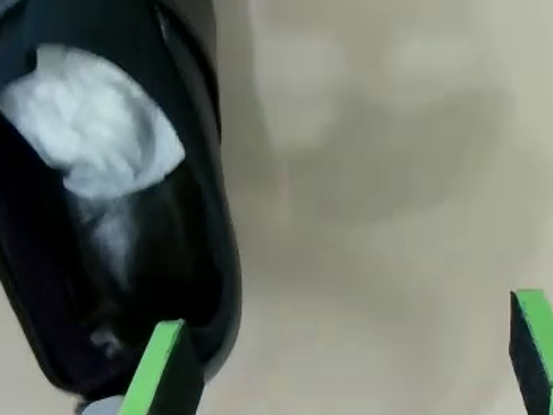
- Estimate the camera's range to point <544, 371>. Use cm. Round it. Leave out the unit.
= 10
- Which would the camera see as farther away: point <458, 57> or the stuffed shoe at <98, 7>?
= point <458, 57>
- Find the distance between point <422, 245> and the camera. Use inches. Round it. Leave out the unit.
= 9
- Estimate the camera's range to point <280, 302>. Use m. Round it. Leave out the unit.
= 0.24
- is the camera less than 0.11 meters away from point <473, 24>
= No.
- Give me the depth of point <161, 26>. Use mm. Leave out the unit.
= 129
